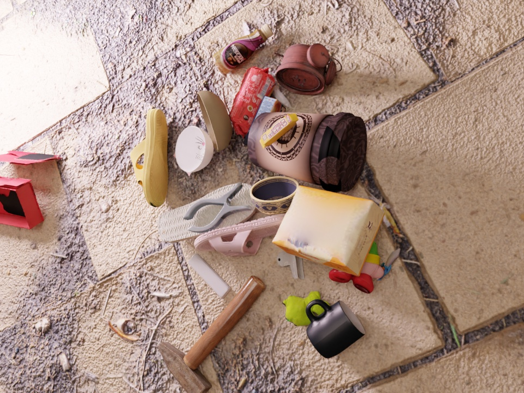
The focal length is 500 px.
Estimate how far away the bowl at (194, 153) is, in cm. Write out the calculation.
Edges: (190, 125), (190, 175)
True size ≈ 12.5 cm
Apparent size = 175 - 125 = 50 px
Distance = focal length * true size / apparent size = 500 * 12.5 / 50 = 125.0 cm
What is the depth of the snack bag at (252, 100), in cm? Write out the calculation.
Edges: (268, 68), (233, 128)
True size ≈ 17.2 cm
Apparent size = sqrt((268 - 233)^2 + (128 - 68)^2) = 69 px
Distance = focal length * true size / apparent size = 500 * 17.2 / 69 = 124.6 cm
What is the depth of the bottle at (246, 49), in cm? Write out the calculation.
Edges: (217, 66), (270, 28)
True size ≈ 16.7 cm
Apparent size = sqrt((270 - 217)^2 + (66 - 28)^2) = 65 px
Distance = focal length * true size / apparent size = 500 * 16.7 / 65 = 128.5 cm
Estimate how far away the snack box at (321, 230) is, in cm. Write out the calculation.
Edges: (286, 211), (373, 241)
True size ≈ 19.1 cm
Apparent size = sqrt((373 - 286)^2 + (241 - 211)^2) = 92 px
Distance = focal length * true size / apparent size = 500 * 19.1 / 92 = 103.8 cm
